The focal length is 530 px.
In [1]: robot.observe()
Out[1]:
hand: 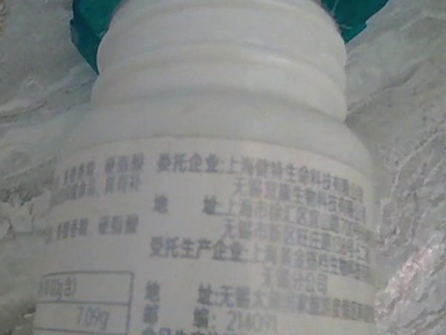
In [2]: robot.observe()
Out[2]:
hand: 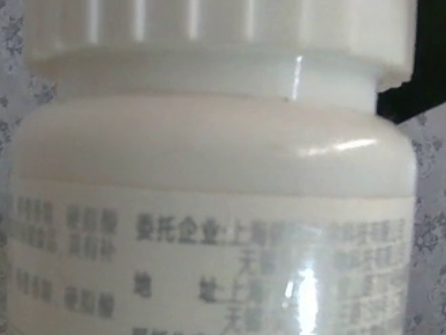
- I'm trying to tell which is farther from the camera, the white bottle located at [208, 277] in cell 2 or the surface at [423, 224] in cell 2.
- The surface at [423, 224] in cell 2.
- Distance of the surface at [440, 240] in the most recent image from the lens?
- 604 mm.
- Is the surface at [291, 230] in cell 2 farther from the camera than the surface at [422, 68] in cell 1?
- No.
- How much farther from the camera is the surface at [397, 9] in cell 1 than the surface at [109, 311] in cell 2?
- 90 mm.
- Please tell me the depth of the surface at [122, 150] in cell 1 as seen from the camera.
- 59 mm.
